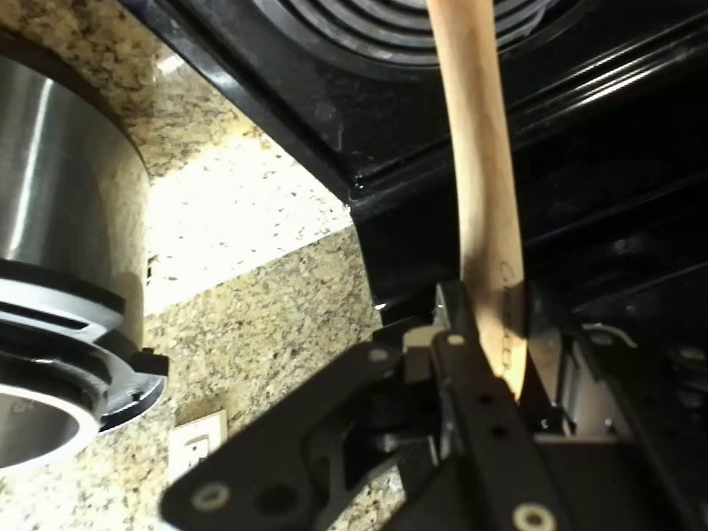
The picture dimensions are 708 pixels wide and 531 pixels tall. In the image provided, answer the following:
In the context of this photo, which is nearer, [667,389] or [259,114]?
[667,389]

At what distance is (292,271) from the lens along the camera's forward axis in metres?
0.584

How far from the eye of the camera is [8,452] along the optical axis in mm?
377

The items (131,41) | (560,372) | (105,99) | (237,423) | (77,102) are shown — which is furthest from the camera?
(237,423)

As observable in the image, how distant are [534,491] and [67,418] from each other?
1.136 ft

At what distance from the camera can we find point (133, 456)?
1.946ft

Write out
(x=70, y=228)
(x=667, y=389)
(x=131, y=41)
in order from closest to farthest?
(x=667, y=389)
(x=70, y=228)
(x=131, y=41)

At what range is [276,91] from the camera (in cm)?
33.4

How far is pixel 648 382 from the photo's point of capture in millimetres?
98

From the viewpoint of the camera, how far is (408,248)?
404mm

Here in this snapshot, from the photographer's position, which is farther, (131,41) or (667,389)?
(131,41)

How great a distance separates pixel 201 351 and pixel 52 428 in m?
0.242

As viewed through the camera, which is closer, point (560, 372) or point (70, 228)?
point (560, 372)

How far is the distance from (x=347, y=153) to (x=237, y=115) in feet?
0.304

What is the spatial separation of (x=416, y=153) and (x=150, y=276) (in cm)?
33.0

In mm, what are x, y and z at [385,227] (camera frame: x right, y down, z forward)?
(25, -30, 420)

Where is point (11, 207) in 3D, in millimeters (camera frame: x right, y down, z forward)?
(-163, -28, 275)

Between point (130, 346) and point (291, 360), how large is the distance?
239mm

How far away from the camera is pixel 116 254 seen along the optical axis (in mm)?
330

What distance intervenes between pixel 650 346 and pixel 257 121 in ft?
0.877

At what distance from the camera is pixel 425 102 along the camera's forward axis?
0.359m

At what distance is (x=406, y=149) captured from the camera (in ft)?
1.301

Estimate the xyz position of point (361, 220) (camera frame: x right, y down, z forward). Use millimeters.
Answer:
(6, -36, 432)
